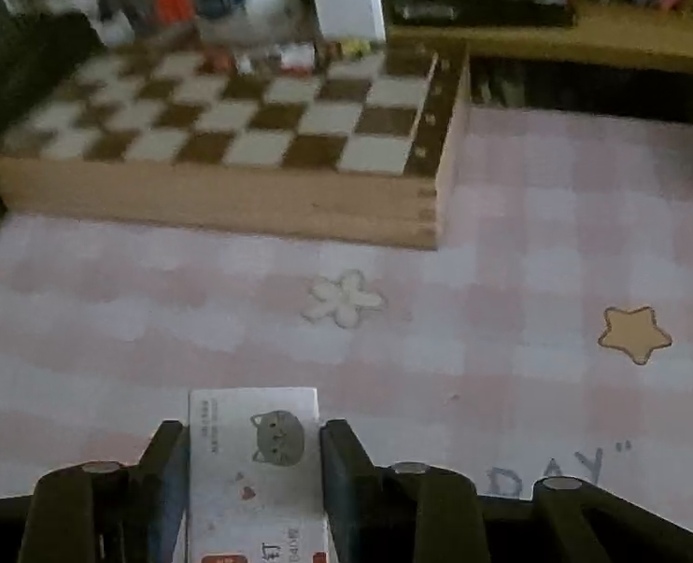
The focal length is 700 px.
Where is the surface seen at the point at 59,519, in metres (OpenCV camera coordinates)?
(-0.035, 0.030, 0.077)

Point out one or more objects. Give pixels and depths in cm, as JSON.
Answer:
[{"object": "chessboard", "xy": [254, 148], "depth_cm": 35.8}, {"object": "table", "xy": [534, 242], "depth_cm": 35.4}, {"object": "small box", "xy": [259, 494], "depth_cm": 13.0}]

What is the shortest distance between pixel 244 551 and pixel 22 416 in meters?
0.228

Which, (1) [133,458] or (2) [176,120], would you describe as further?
(2) [176,120]

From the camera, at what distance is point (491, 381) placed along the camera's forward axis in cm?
29.5

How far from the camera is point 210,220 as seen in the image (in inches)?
14.91

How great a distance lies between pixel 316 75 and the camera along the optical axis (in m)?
0.406

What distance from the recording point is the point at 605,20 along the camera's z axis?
441mm

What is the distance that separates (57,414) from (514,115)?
0.325 metres

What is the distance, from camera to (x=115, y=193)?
0.385m

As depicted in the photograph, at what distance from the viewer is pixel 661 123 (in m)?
0.416

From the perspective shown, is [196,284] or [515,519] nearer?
[515,519]

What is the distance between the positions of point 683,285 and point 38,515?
12.59 inches

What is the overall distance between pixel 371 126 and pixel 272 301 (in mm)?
105

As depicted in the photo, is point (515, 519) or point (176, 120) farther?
point (176, 120)

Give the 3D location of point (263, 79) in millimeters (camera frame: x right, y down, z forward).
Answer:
(-49, -123, 410)

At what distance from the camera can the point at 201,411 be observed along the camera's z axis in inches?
5.46

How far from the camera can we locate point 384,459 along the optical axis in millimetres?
274
